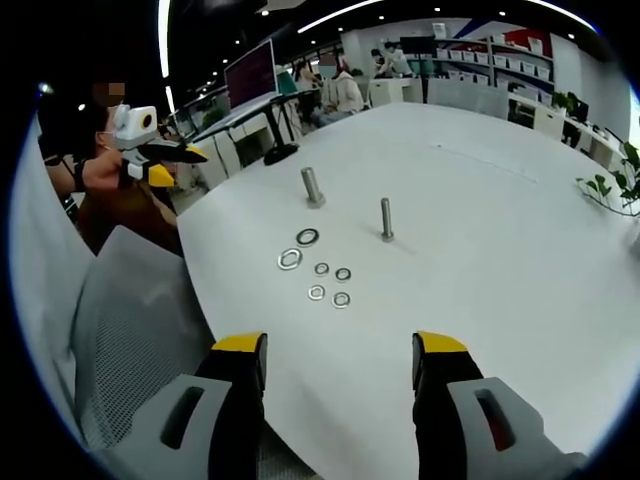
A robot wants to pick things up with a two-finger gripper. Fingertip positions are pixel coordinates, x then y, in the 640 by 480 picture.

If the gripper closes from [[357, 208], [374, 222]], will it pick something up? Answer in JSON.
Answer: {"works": false, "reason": "finger_hits_object"}

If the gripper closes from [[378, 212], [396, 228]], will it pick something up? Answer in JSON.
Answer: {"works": true}

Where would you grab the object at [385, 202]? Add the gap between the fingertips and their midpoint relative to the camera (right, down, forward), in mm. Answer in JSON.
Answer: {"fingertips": [[376, 219], [396, 221]], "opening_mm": 25, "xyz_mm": [71, -28, 249]}

